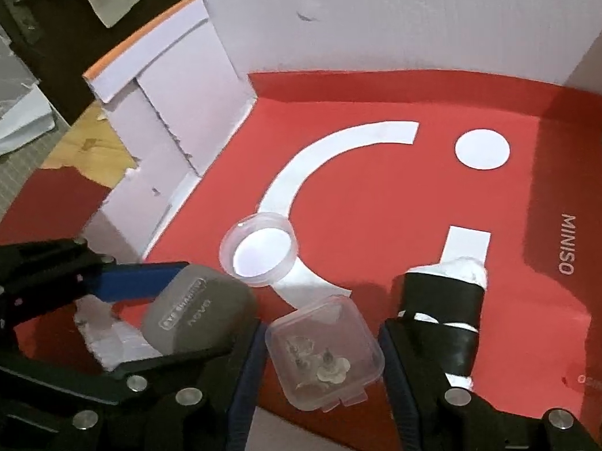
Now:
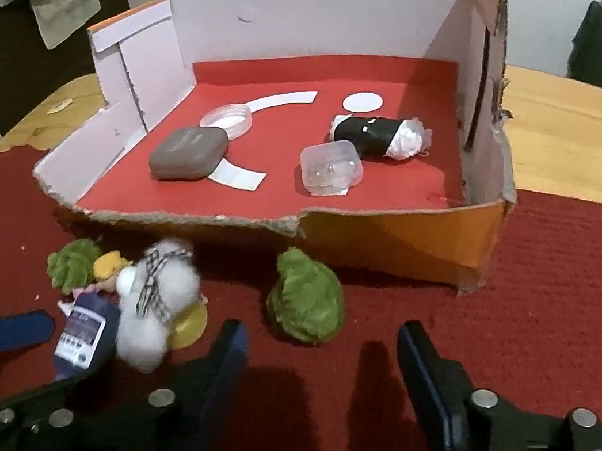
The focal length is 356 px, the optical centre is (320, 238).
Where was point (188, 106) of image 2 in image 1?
[248, 135]
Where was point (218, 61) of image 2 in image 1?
[281, 71]
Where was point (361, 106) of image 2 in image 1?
[479, 159]
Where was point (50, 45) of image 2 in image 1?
[108, 23]
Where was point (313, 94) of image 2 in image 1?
[413, 128]
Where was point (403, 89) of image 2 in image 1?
[536, 128]
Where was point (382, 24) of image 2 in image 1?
[509, 31]
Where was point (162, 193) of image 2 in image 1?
hidden
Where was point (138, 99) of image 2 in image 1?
[179, 141]
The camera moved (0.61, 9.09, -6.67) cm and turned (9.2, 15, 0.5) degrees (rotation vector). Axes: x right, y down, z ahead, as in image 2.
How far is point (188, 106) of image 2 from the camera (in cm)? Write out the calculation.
Same point in image 1: (248, 135)
Lens distortion: too large to triangulate
Depth: about 30.8 cm
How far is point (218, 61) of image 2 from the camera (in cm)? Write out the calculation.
Same point in image 1: (281, 71)
Lens distortion: too large to triangulate
Depth: about 31.1 cm
